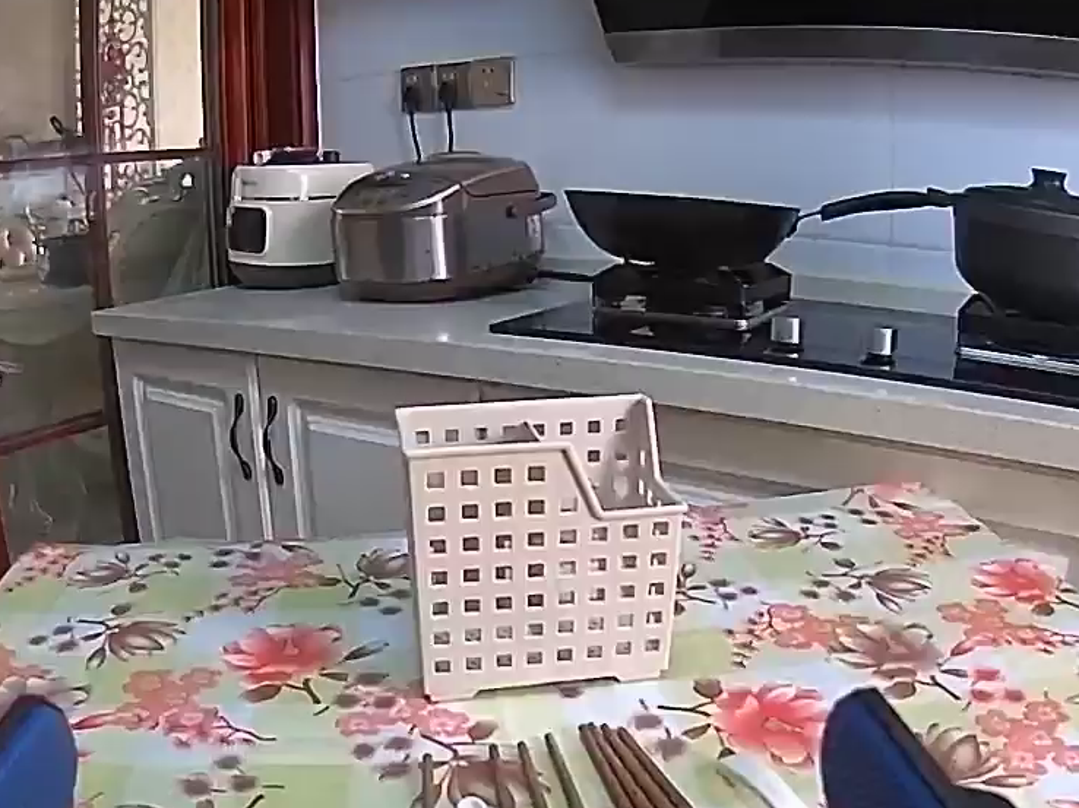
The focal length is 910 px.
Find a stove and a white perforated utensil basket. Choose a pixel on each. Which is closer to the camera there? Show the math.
Stove: pixel (749, 316), depth ≈ 104.7 cm
White perforated utensil basket: pixel (546, 520), depth ≈ 46.1 cm
Comparison: 46.1 < 104.7
Closer: white perforated utensil basket
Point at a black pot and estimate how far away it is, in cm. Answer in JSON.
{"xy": [1041, 250], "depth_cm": 79.1}
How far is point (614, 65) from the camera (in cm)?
141.7
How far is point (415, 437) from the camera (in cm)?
51.9
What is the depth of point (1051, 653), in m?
0.481
